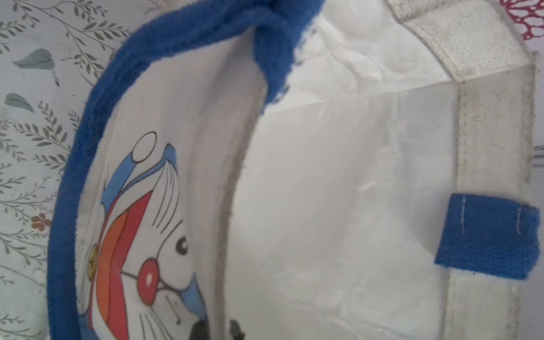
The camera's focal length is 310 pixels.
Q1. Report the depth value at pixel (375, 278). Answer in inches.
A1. 8.6 inches

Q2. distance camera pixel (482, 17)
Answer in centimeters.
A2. 15.9 centimeters

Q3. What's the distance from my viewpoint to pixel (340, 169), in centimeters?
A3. 23.1 centimeters

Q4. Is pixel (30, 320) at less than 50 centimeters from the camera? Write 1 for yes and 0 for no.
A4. 1

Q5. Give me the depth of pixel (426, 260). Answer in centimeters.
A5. 20.8 centimeters

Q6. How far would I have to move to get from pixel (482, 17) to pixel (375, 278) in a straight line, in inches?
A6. 5.8 inches

